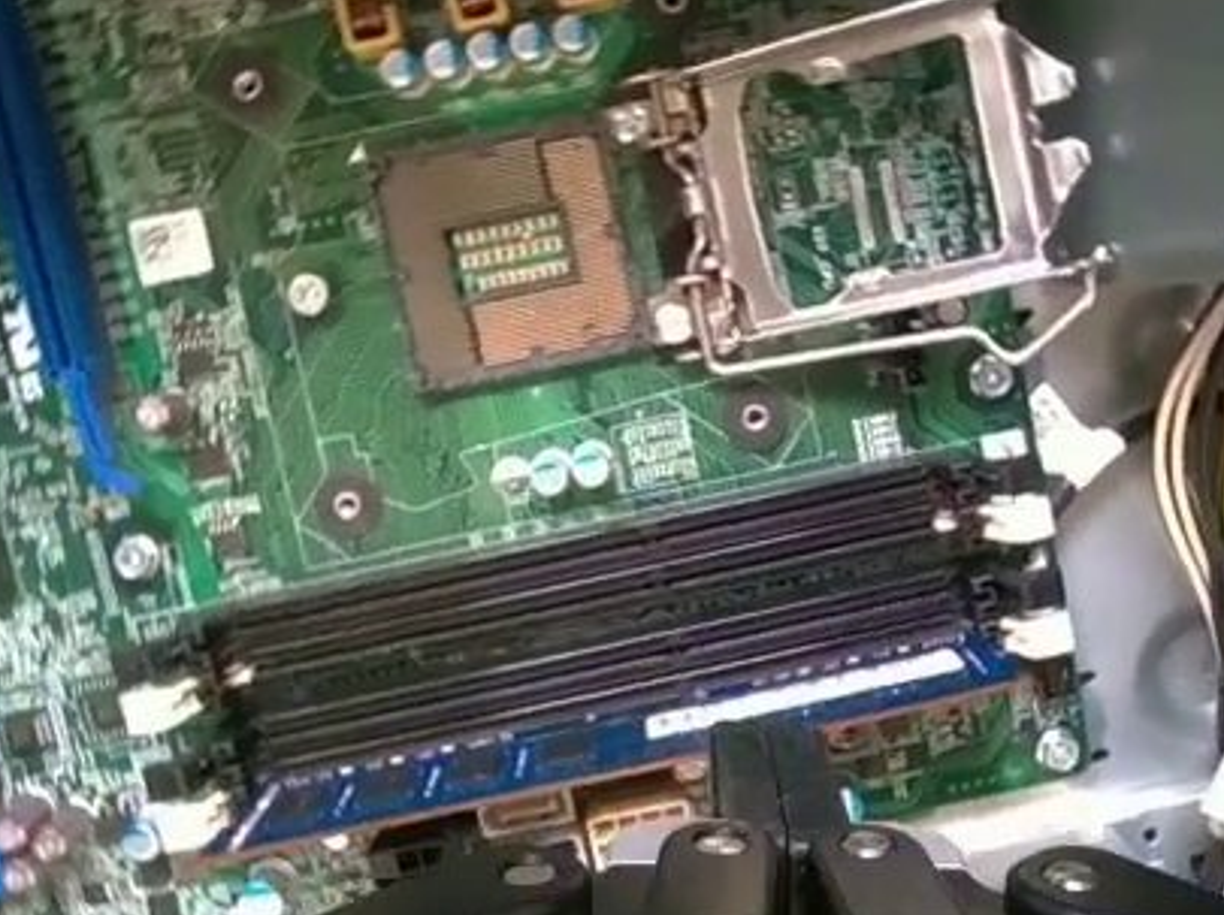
Edge to edge, the square processor socket at x=515, y=270 spans 1.5 in.
